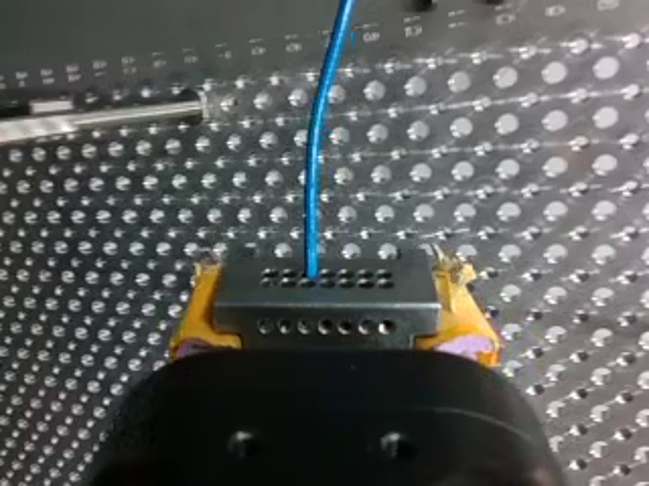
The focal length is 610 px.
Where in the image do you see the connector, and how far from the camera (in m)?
[321, 290], 0.115 m

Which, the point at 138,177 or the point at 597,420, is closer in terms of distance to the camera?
the point at 597,420

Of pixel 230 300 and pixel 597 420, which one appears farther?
pixel 597 420

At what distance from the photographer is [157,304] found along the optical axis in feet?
1.243

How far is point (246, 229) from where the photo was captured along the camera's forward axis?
33.9cm

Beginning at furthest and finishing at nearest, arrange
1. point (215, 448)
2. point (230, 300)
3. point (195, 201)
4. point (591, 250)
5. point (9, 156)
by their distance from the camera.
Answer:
point (9, 156)
point (195, 201)
point (591, 250)
point (230, 300)
point (215, 448)

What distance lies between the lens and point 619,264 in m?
0.272

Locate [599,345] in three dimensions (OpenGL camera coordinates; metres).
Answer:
(0.129, -0.048, -0.285)

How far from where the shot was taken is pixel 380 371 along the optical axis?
8.5 centimetres

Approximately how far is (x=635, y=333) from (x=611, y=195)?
0.214ft

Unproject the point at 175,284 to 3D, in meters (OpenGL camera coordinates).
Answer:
(-0.090, -0.025, -0.369)

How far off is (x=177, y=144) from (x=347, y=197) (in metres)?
0.106

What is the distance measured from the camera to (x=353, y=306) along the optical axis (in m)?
0.111

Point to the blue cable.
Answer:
[317,142]

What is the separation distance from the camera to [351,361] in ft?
0.286

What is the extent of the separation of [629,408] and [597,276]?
68 mm

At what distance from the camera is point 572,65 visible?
10.22 inches

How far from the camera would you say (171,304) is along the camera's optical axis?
0.374 m

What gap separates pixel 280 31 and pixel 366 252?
4.63 inches
